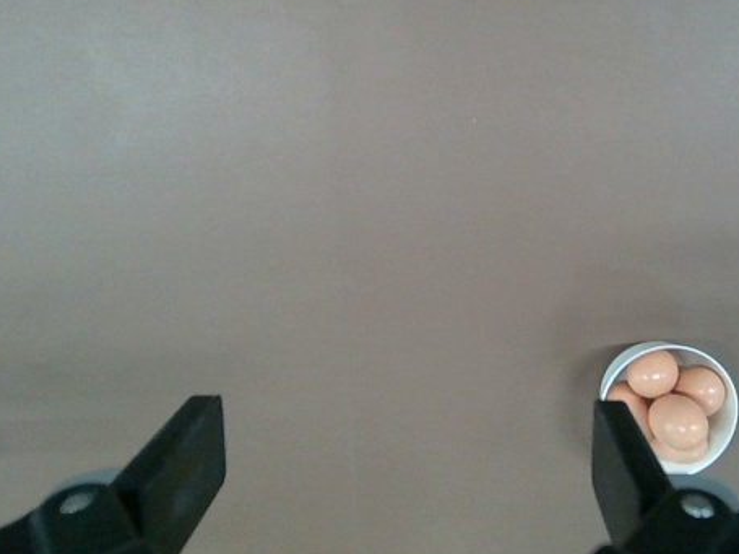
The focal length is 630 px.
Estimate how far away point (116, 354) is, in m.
0.566
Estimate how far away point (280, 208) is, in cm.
55.4
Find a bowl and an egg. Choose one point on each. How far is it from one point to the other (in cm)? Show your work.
Bowl: at (723, 421), depth ≈ 53.9 cm
Egg: at (652, 376), depth ≈ 52.4 cm
Gap across the image ≈ 8.0 cm
Depth gap = 53.9 − 52.4 = 1.5 cm
Total distance = √(gap across the image² + depth gap²) = √(8.0² + 1.5²) = 8.1 cm
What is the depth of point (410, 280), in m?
0.560
